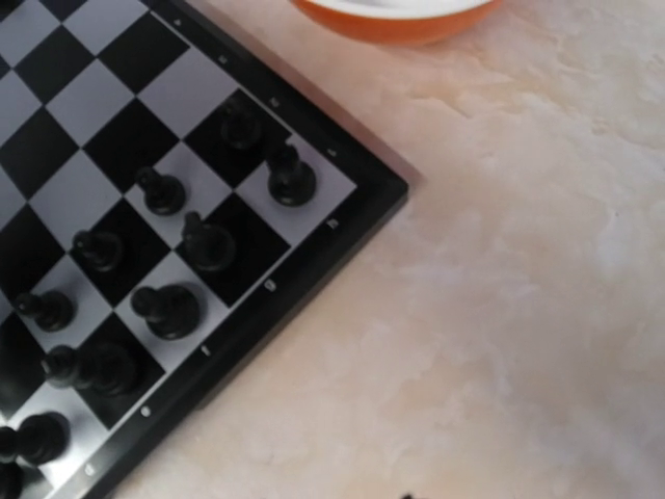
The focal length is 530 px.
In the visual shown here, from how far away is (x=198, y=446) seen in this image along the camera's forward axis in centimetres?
19.0

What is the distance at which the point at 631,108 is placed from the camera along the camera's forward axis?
0.211 metres

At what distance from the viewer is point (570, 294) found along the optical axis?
0.194 metres

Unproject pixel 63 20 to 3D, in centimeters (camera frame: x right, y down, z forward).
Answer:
(-12.5, -10.9, 22.5)

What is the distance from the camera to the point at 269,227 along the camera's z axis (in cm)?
19.2

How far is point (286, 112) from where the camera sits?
0.203 meters

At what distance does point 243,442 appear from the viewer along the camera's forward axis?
190 mm

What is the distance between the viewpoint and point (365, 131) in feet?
0.711

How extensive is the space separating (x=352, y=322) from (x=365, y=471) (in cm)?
5.5

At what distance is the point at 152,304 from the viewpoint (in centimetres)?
15.7

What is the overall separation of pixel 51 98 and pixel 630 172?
0.828 ft

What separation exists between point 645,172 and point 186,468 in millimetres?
222

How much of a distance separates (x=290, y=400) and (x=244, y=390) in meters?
0.018

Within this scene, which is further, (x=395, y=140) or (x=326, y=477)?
(x=395, y=140)

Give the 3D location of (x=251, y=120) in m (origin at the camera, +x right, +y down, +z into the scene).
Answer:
(-0.029, -0.050, 0.200)

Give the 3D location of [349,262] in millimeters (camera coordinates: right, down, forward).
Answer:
(9, 5, 204)

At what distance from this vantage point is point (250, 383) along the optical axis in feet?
0.640

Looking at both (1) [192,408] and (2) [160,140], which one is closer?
(1) [192,408]

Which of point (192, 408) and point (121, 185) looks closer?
point (192, 408)

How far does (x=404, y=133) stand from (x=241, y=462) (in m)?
0.145

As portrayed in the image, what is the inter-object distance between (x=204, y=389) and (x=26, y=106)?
0.149m
